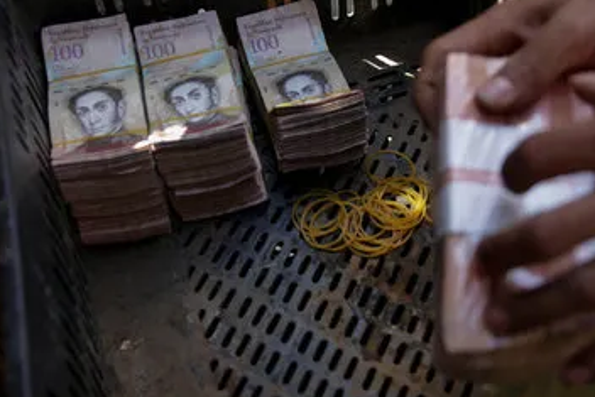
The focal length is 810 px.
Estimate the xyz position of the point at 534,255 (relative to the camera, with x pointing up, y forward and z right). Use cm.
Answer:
(-3, 46, 13)

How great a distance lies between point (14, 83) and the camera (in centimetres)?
74

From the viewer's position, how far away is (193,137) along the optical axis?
81 cm

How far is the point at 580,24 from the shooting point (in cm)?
55

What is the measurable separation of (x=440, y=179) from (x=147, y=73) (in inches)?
18.0

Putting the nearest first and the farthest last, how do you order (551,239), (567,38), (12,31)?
1. (551,239)
2. (567,38)
3. (12,31)

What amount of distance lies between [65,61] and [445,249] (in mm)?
538

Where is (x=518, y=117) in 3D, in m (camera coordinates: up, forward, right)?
(0.06, 0.55, 0.15)

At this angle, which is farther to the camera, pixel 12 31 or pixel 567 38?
pixel 12 31

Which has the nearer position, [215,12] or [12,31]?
[12,31]

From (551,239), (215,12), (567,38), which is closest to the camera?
(551,239)

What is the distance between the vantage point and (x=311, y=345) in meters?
0.83

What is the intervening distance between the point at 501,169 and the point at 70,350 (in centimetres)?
39

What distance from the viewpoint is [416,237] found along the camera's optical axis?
0.91 m

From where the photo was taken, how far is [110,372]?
0.82 m

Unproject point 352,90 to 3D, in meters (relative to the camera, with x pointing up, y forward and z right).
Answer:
(0.12, 0.91, 0.06)

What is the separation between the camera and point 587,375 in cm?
53

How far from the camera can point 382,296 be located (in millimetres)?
866

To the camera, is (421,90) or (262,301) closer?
(421,90)

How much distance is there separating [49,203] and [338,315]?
0.32 m

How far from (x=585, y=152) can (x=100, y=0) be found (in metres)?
0.63

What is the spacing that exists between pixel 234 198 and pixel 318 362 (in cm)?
20

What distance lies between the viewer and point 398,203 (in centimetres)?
92
